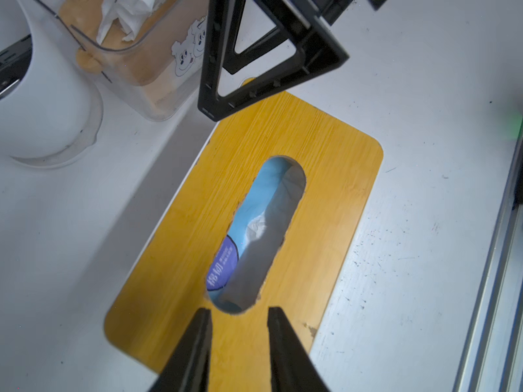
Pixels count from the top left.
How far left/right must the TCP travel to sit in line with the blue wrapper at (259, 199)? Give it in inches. Taken left-right from the claw, the blue wrapper at (259, 199) is located 0.6 in to the right.
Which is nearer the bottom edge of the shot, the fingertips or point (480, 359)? Point (480, 359) is nearer the bottom of the shot than the fingertips.
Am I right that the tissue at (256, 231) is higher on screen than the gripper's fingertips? Yes.
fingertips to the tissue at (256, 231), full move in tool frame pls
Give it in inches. In the end effector's own frame, reaching the tissue at (256, 231) takes a move of 0.5 in to the right, 0.8 in down and 3.4 in forward.
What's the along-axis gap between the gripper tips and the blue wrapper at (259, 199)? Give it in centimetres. To be level with the blue wrapper at (259, 199), the gripper must still advance 10.2 cm.
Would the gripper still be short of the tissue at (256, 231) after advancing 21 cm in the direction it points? no
